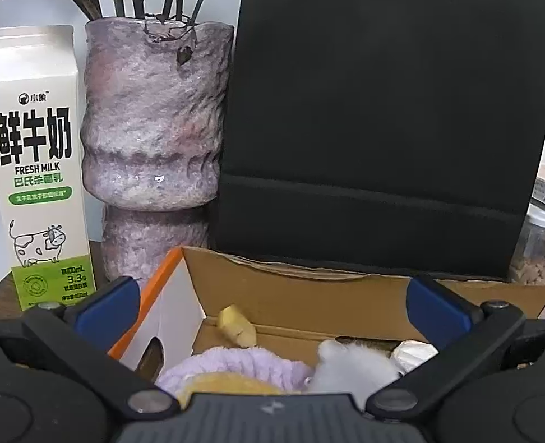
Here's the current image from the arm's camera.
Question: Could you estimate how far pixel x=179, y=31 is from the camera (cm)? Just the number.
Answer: 26.7

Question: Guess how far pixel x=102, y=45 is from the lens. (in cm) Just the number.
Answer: 27.3

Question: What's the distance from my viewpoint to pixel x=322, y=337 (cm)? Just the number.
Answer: 33.9

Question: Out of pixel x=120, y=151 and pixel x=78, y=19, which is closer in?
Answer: pixel x=120, y=151

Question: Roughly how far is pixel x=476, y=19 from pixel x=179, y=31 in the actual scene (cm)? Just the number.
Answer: 21.7

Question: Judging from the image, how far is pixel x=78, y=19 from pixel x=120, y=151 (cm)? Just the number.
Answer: 20.5

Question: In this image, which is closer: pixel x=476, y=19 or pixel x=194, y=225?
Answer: pixel x=476, y=19

